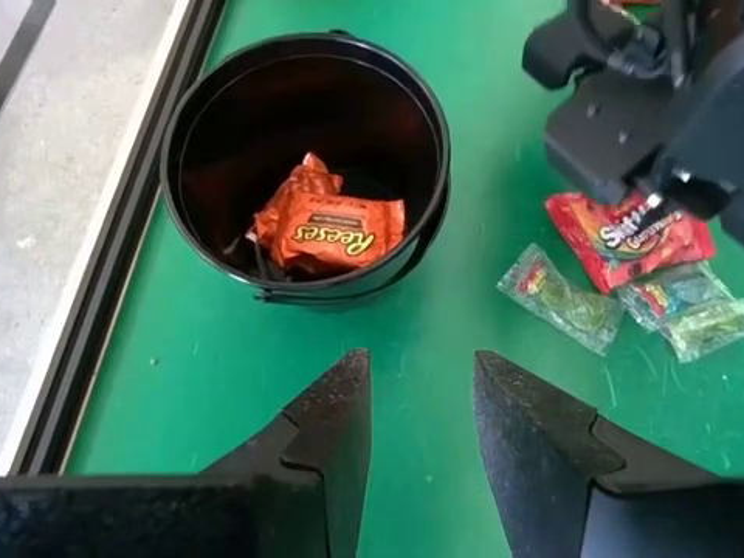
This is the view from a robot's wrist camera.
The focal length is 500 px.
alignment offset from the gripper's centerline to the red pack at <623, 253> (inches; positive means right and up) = (6.0, -1.5)
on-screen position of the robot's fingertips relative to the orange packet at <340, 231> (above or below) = below
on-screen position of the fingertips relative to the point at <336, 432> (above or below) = above
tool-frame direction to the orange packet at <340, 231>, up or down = down
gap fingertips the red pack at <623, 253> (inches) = 10.8
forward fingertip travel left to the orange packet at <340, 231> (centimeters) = 21.0
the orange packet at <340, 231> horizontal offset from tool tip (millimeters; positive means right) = -34
